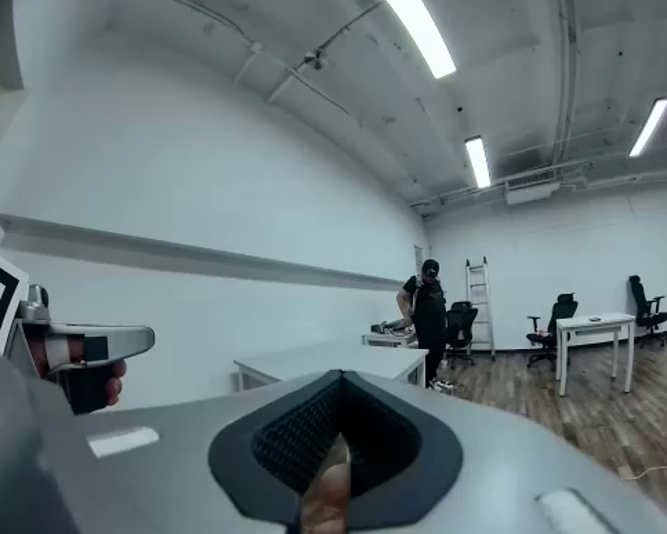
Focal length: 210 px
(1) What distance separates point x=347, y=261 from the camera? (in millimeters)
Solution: 2153 millimeters or so.
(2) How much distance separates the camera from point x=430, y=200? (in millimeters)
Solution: Approximately 3505 millimeters.
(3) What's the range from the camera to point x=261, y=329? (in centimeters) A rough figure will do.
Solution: The camera is 153 centimeters from point x=261, y=329.
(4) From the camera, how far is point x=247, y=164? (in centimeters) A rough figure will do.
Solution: I'd estimate 148 centimeters.
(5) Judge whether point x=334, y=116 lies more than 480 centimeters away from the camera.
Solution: No.
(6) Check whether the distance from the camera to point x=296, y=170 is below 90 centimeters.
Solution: No.
